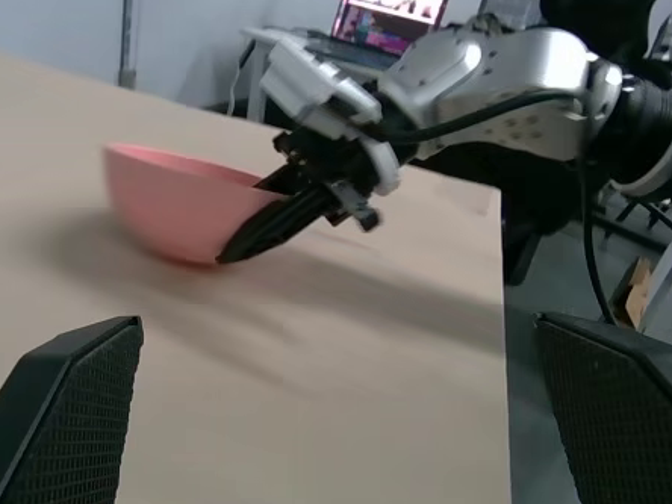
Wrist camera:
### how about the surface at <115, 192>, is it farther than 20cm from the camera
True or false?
True.

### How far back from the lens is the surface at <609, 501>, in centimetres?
8.0cm.

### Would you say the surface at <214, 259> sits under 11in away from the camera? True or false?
False.

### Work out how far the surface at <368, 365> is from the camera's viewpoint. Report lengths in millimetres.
344mm.

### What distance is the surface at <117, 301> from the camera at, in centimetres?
34.2cm.

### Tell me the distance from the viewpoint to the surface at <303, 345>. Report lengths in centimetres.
34.7cm.

